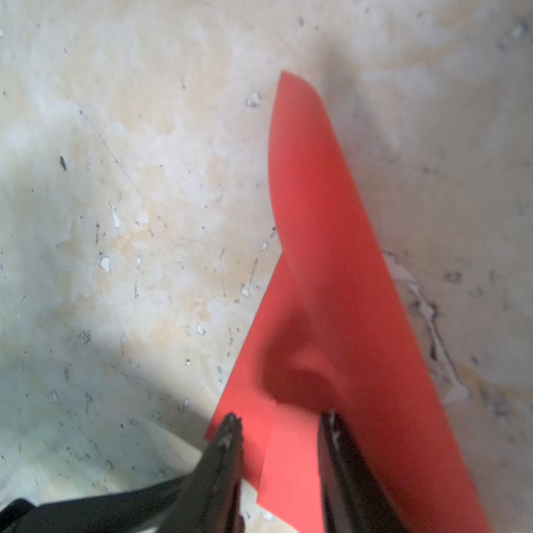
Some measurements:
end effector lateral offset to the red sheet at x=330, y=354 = right 1.7 cm
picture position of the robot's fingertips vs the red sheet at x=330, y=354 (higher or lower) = lower
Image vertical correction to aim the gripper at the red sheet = up
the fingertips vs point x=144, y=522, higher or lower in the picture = higher
